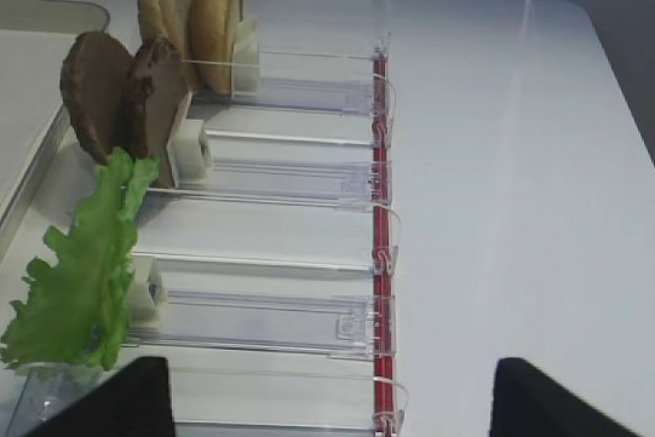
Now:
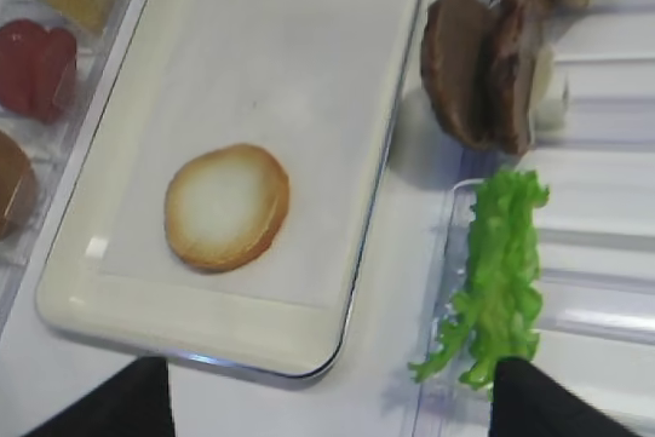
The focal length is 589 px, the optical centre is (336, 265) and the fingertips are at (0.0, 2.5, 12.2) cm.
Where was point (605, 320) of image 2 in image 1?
[219, 332]
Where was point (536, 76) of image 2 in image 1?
[176, 119]
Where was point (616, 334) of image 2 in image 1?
[225, 345]
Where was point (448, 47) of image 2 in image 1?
[90, 70]
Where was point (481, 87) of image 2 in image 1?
[124, 121]
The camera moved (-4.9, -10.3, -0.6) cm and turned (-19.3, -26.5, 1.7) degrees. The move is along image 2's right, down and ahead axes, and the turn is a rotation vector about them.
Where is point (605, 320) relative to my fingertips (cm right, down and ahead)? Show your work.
Match in image 1: (219, 332)
Lens distortion: small
With the camera's turn undone = (219, 332) rotated by (19.3, 26.5, -1.7) degrees = (499, 126)
Parallax in y = 126 - 320 = -194 px
Pixels from centre = 126 - 265 = -139 px
Depth = (focal length × move down - pixels from centre × move ahead) / parallax = (589 × (-10.3) - (-139) × (-0.6)) / (-194) = (-6066.7 - 83.4) / (-194) = -6150.1 / (-194) = 31.7 cm
Right of the camera = (x - centre x) × depth / focal length = (605 - 336) × 31.7 / 589 = 14.5 cm
Down from the camera = (y - centre y) × depth / focal length = (320 - 265) × 31.7 / 589 = 3.0 cm
From the fingertips = (right, down, depth) - fingertips = (14.5, 3.0, 31.7) - (0.0, 2.5, 12.2) = (14.5, 0.5, 19.5) cm
Between the fingers? no
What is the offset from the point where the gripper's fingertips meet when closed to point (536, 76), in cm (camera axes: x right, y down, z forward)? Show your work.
Match in image 1: (176, 119)
Lens distortion: small
With the camera's turn undone = (176, 119) rotated by (19.3, 26.5, -1.7) degrees = (445, -117)
Parallax in y = -117 - 76 = -193 px
Pixels from centre = -117 - 265 = -382 px
Depth = (focal length × move down - pixels from centre × move ahead) / parallax = (589 × (-10.3) - (-382) × (-0.6)) / (-193) = (-6066.7 - 229.2) / (-193) = -6295.9 / (-193) = 32.6 cm
Right of the camera ≈ 11.0 cm
Down from the camera ≈ -10.3 cm
From the fingertips = (right, down, depth) - fingertips = (11.0, -10.3, 32.6) - (0.0, 2.5, 12.2) = (11.0, -12.8, 20.4) cm
Between the fingers? no
